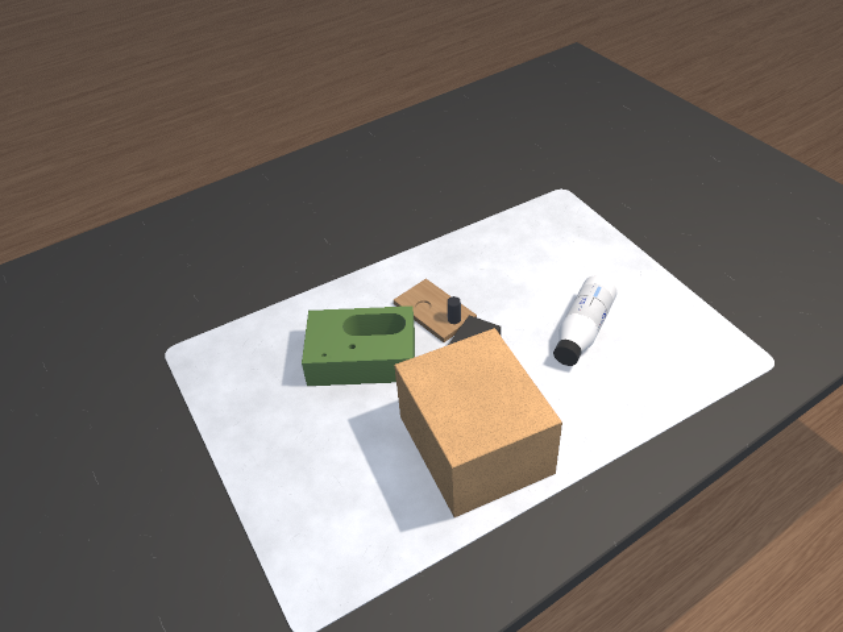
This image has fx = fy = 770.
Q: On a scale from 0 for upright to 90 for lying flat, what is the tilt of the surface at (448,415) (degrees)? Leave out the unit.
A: 90
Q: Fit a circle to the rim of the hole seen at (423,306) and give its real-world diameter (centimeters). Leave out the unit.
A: 2.1
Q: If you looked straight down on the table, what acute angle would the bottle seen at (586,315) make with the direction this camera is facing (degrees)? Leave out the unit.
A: 31
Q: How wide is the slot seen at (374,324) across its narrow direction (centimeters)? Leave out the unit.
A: 3.5
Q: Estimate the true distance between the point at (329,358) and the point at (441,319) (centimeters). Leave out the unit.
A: 15.7
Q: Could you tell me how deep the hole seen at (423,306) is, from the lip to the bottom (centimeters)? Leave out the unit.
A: 0.3
